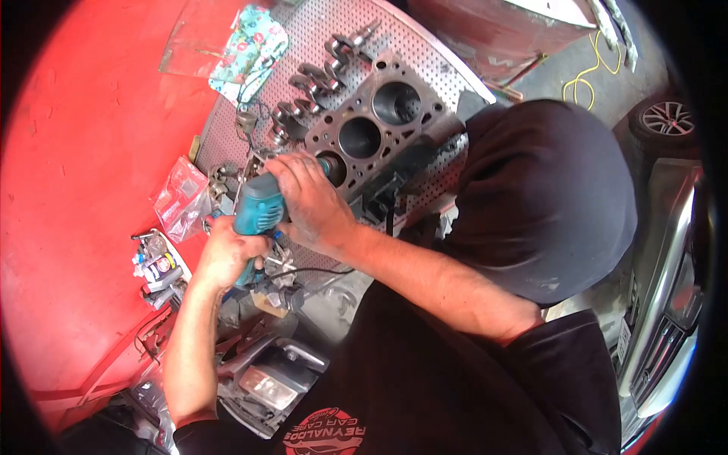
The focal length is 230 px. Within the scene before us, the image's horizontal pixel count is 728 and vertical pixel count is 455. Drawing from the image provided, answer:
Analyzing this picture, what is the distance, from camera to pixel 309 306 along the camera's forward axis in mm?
2370

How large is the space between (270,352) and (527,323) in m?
1.726

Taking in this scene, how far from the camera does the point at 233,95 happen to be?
612 mm

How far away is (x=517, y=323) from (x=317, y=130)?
1.295 ft

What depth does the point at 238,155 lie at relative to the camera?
75.6 cm

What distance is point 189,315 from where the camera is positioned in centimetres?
21.2

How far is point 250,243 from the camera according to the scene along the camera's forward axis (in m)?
0.245

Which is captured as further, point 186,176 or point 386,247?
point 186,176

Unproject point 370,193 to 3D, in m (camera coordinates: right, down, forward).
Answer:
(0.035, -0.102, 0.566)

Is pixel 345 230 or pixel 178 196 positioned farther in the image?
pixel 178 196

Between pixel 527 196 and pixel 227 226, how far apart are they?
291 mm

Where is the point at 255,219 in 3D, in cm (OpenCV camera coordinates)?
(-11.4, -1.8, 24.8)

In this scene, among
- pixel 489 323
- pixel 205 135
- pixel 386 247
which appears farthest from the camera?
pixel 205 135

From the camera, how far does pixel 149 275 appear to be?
0.725 m

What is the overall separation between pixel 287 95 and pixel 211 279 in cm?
59.7

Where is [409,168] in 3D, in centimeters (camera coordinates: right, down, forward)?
(12.0, -15.2, 50.7)

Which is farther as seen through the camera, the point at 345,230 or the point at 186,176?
the point at 186,176

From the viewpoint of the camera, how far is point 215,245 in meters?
0.238

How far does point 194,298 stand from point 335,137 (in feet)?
1.022

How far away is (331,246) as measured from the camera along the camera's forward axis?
11.20 inches

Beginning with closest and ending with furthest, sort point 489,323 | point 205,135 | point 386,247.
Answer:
1. point 489,323
2. point 386,247
3. point 205,135

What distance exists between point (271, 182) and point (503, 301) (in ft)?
0.914

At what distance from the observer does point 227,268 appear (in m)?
0.233
